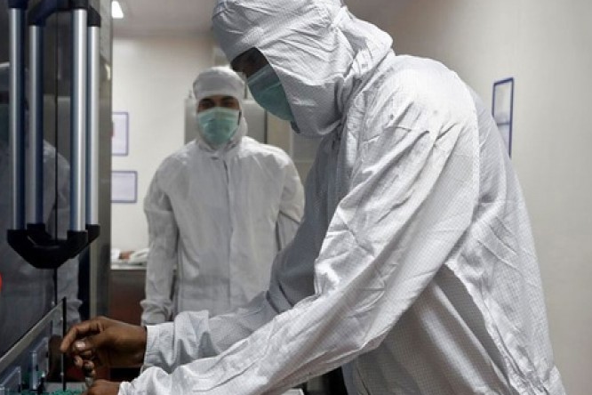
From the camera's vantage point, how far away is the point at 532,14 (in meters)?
2.65

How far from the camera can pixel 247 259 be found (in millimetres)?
2730

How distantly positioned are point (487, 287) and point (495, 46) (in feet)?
7.32

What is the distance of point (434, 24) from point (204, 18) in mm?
1766

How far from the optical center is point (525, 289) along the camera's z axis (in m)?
1.01

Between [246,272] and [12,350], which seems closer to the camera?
[12,350]

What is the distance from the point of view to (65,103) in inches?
55.3

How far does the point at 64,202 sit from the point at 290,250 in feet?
1.47

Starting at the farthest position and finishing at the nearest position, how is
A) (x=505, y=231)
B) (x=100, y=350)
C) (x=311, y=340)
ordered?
(x=100, y=350)
(x=505, y=231)
(x=311, y=340)

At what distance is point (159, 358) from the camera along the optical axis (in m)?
1.19

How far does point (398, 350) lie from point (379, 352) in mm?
40

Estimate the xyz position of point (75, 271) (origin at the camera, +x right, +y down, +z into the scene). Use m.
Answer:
(-0.50, 0.17, 1.63)

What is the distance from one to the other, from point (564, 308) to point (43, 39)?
186cm

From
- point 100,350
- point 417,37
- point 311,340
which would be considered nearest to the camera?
point 311,340

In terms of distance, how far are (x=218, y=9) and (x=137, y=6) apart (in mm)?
3571

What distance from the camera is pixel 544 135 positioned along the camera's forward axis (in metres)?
2.55

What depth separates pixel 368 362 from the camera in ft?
3.37

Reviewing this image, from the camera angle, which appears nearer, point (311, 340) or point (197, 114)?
point (311, 340)

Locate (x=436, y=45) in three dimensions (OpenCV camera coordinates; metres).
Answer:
(0.67, -0.73, 3.47)

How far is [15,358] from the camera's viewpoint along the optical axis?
109 centimetres

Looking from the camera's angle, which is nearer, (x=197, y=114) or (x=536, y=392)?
(x=536, y=392)

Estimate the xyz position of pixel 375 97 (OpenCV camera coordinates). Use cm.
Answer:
(11, -13, 97)

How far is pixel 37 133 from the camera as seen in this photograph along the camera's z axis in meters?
1.01
